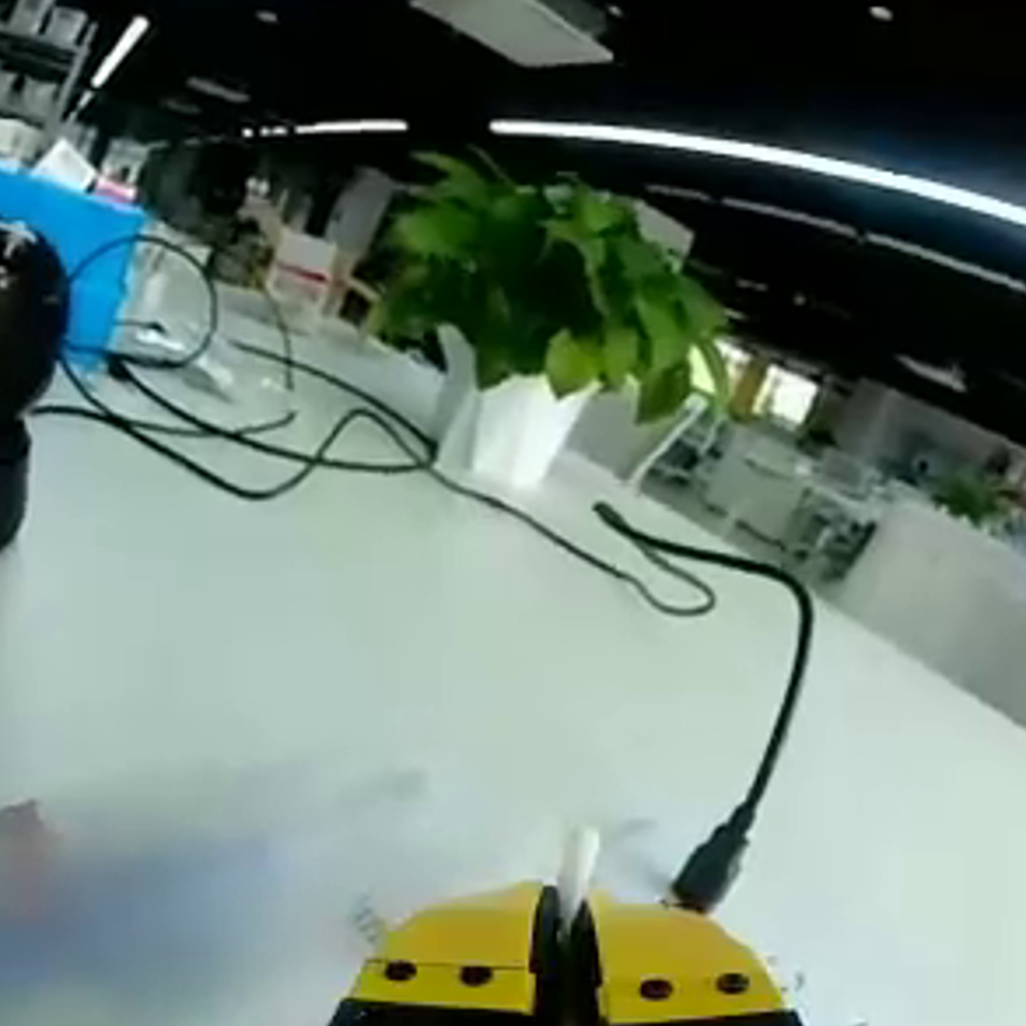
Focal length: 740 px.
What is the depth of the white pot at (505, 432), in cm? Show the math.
True size: about 12.8 cm
Edges: (444, 398), (557, 452)
Size in the image = sqrt((557 - 444)^2 + (452 - 398)^2) = 125 px
Depth = focal length * true size / size in the image = 740 * 12.8 / 125 = 75.8 cm
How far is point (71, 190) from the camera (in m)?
0.443
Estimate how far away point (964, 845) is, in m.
0.365
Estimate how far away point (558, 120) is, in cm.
464.4
